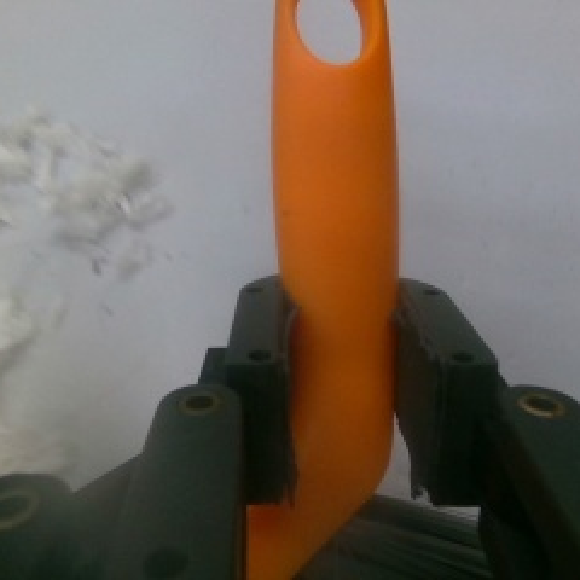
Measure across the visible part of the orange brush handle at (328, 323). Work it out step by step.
Physical size: about 9.0 cm
Edges: (317, 548), (342, 65)
Size in pixels = sqrt((342 - 317)^2 + (548 - 65)^2) = 484 px
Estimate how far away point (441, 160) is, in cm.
20.9
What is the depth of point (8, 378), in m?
0.18
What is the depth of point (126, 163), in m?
0.24
